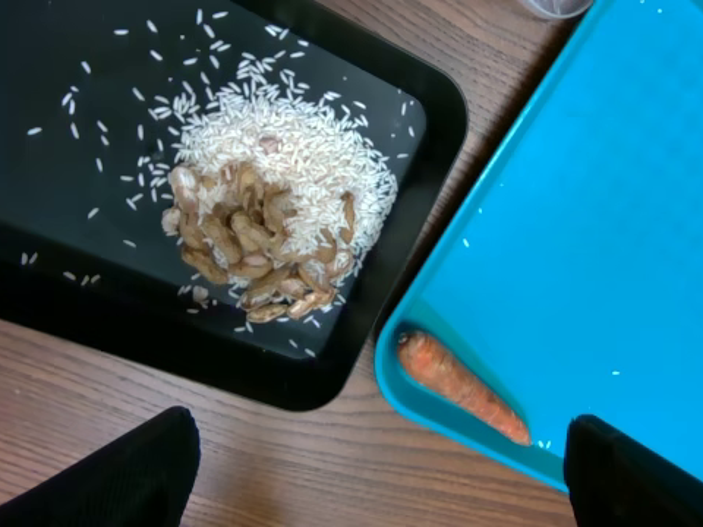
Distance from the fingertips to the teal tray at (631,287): 264 mm.
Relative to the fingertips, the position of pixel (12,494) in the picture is lower.
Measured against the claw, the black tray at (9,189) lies left.
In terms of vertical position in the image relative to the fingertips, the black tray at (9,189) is further up.
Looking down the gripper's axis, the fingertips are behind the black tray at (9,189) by 157 mm.
